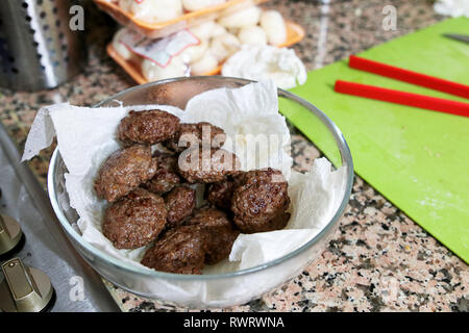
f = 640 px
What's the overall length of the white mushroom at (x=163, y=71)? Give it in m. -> 0.045
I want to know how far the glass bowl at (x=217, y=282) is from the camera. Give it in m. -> 0.413
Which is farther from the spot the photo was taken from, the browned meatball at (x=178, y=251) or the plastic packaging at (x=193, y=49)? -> plastic packaging
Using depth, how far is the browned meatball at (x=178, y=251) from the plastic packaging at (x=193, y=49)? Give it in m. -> 0.293
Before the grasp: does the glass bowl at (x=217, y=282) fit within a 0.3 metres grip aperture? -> yes
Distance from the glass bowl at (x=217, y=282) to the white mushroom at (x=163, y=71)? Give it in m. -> 0.319
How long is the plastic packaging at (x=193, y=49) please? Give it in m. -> 0.208
